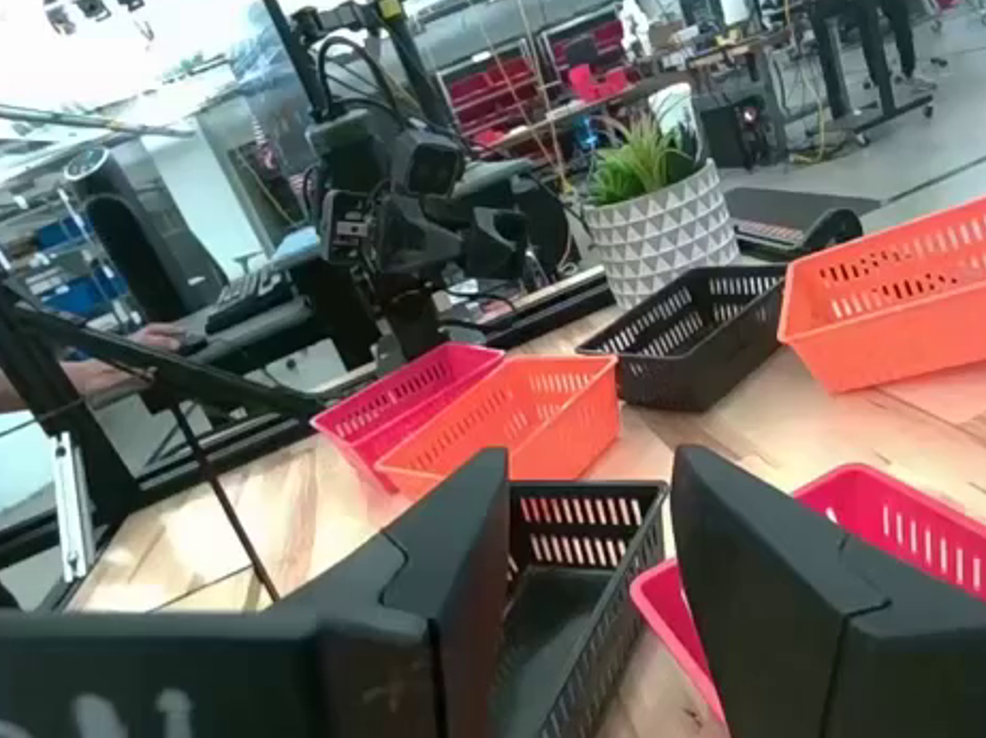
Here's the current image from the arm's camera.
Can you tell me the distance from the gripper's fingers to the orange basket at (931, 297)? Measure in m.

0.359 meters.

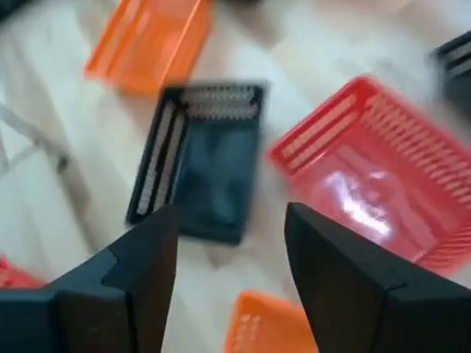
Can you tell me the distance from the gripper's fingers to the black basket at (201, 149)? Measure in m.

0.290 meters.

